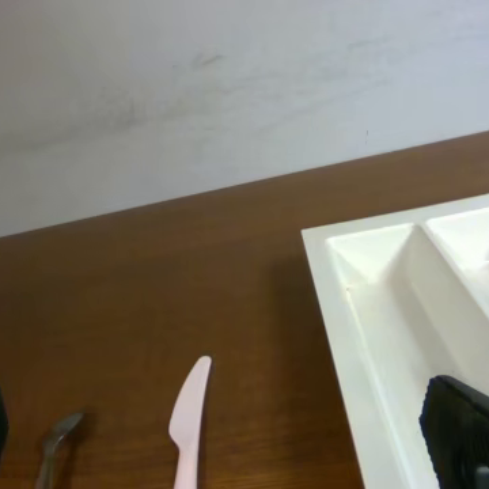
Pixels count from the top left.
Query: To stack the thin metal utensil at (63, 427) on top of the pale plastic knife at (184, 428), which way across the picture must the thin metal utensil at (63, 427) be moved, left or right?
Result: Right.
Query: If the wrist camera were remounted upside down, on which side of the thin metal utensil at (63, 427) would the gripper show up in its photos, left or right?
Result: Left.
